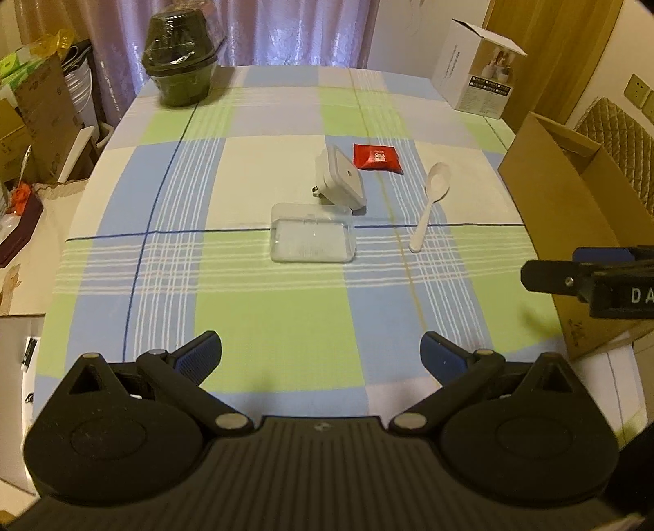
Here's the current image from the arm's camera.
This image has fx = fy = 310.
Of the pair the dark lidded bowl near (182, 61) and the white product box near (478, 70), the one farther out is the white product box.
Of the white plug adapter near (339, 180) and the red packet near (377, 157), the more distant from the viewpoint is the red packet.
Looking through the camera, the checked tablecloth near (262, 311) is about 28.0 cm away.
Between the spot at pixel (511, 297) and the spot at pixel (102, 103), the one that lies farther from the camera is the spot at pixel (102, 103).
Comparing the spot at pixel (350, 22) with the spot at pixel (489, 308), the object at greater depth is the spot at pixel (350, 22).
The depth of the spot at pixel (539, 248) is 35.3 cm.
The camera depth at the spot at pixel (503, 324) is 29.6 cm.
The camera is separated from the spot at pixel (262, 226) by 33.2 cm.
